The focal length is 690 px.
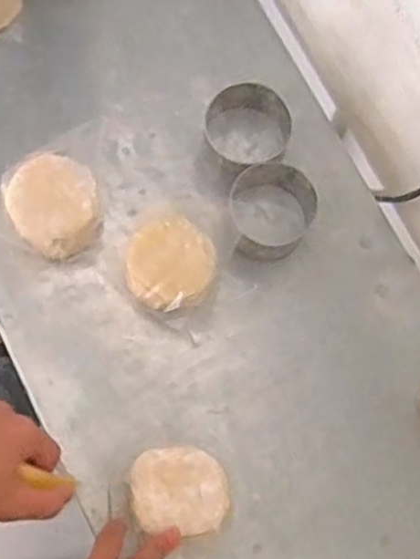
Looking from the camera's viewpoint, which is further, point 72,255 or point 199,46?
point 199,46

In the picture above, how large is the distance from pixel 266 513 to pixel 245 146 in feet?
1.182

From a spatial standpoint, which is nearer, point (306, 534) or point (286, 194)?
point (306, 534)

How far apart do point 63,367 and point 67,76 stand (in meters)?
0.308

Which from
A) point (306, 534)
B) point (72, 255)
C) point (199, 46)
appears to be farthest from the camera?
point (199, 46)

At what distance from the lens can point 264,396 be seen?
2.079ft

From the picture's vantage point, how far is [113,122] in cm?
70.6

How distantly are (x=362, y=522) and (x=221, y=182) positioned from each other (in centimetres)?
34.7

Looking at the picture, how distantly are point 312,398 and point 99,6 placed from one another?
1.542 feet

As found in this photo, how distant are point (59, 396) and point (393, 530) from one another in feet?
1.043

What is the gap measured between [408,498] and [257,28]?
49.1 centimetres

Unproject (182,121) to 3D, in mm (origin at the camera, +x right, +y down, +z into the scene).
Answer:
(-29, -160, 715)

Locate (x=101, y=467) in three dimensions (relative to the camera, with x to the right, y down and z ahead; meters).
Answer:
(-0.096, 0.167, 0.594)

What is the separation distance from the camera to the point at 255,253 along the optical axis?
0.669m

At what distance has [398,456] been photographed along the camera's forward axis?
0.624 m

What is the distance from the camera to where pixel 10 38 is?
0.725 metres

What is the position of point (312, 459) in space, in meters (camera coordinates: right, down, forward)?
(0.092, 0.163, 0.615)

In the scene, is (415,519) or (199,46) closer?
(415,519)

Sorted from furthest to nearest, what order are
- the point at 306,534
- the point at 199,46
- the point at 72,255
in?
1. the point at 199,46
2. the point at 72,255
3. the point at 306,534

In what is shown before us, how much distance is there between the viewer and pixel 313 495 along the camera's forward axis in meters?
0.603

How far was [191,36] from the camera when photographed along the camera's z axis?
0.746 metres

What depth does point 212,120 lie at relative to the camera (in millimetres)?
706

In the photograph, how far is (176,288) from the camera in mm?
606
